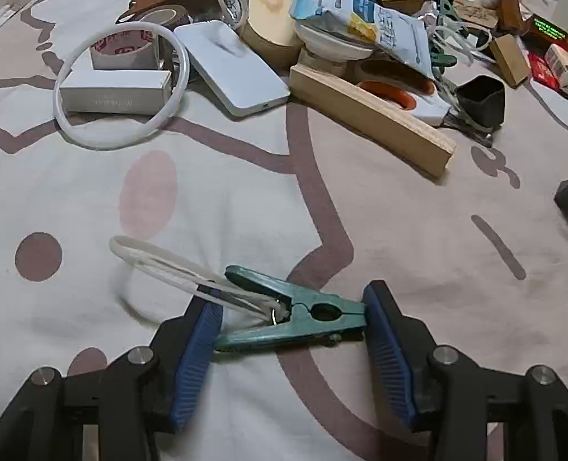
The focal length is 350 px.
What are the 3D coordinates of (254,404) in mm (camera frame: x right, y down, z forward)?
(-9, 53, 96)

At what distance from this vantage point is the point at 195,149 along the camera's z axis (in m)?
0.155

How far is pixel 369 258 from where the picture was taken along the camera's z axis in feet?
0.421

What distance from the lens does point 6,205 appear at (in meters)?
0.123

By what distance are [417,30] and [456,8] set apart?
0.533 feet

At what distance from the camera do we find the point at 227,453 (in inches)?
3.40

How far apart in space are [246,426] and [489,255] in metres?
0.118

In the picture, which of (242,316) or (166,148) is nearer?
(242,316)

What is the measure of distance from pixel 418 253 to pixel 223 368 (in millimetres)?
85

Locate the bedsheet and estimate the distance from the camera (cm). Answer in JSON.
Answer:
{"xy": [13, 323], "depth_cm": 9.6}

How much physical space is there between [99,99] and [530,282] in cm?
23.2

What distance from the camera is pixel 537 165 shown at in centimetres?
16.6

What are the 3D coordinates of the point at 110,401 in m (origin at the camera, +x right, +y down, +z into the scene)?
(-0.038, 0.039, 0.063)

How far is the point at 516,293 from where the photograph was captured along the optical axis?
0.121 metres

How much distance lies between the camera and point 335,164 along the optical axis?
15.5 centimetres

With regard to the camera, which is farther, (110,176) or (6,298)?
(110,176)

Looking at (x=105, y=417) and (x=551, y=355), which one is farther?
(x=551, y=355)

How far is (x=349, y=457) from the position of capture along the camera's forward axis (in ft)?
0.284

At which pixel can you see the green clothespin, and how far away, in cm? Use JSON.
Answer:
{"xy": [292, 317], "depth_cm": 10.8}
